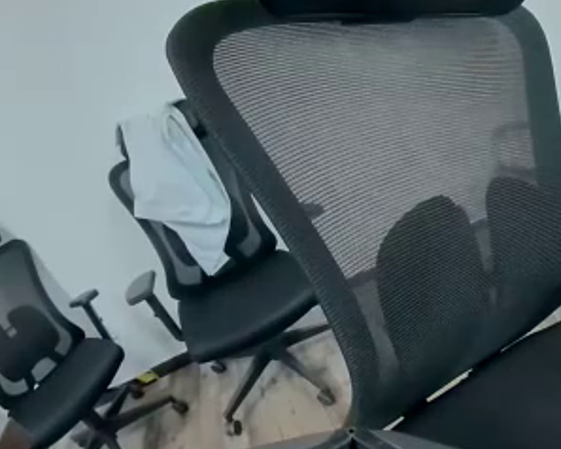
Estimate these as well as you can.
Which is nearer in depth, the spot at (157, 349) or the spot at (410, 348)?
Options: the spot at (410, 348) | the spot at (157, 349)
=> the spot at (410, 348)
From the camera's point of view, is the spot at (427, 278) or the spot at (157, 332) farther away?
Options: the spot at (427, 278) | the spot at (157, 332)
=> the spot at (157, 332)
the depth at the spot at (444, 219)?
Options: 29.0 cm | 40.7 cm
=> 29.0 cm
